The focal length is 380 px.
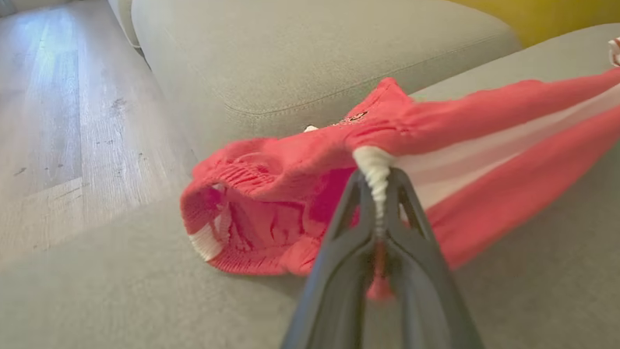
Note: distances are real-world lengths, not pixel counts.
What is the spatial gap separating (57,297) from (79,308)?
0.075 ft

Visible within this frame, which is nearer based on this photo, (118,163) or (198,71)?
(198,71)

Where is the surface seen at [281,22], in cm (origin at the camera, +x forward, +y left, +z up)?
(68.0, 5.0, 27.0)

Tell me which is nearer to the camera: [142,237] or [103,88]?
[142,237]

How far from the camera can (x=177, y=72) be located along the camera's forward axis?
0.704 m

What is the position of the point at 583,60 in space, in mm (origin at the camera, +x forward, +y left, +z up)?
(387, -316, 132)

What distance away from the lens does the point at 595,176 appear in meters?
0.232

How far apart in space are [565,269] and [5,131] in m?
1.614

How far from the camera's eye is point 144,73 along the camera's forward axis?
1599 millimetres

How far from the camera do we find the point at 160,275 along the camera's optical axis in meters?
0.249

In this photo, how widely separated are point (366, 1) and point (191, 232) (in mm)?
671

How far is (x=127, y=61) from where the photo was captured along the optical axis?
68.85 inches

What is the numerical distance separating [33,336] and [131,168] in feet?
2.911

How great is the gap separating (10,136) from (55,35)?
4.057 ft

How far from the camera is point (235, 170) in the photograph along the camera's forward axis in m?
0.191

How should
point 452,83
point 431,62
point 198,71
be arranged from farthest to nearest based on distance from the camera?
point 198,71 → point 431,62 → point 452,83

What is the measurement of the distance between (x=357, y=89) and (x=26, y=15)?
3.142 metres

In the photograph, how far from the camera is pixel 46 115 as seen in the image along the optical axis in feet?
4.609

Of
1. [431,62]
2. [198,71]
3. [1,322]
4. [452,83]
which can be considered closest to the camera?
[1,322]

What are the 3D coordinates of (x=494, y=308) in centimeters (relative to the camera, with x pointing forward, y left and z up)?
(18.0, -9.0, -6.7)

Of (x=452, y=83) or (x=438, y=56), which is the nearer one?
(x=452, y=83)

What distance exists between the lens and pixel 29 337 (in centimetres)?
23.3

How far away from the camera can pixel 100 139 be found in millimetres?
1208
